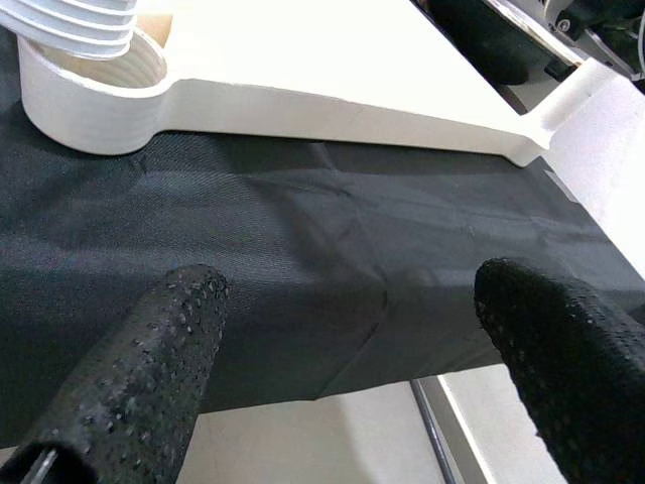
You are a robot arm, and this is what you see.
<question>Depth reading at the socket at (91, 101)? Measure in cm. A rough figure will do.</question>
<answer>Roughly 14 cm from the viewpoint.</answer>
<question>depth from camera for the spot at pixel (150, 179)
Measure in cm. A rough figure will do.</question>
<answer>Its depth is about 17 cm.</answer>
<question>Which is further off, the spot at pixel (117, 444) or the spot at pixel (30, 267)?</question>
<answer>The spot at pixel (30, 267), by depth.</answer>
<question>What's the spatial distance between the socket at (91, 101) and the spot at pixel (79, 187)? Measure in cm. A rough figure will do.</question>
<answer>Looks like 3 cm.</answer>
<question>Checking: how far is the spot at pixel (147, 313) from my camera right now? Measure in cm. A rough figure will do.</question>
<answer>Around 7 cm.</answer>
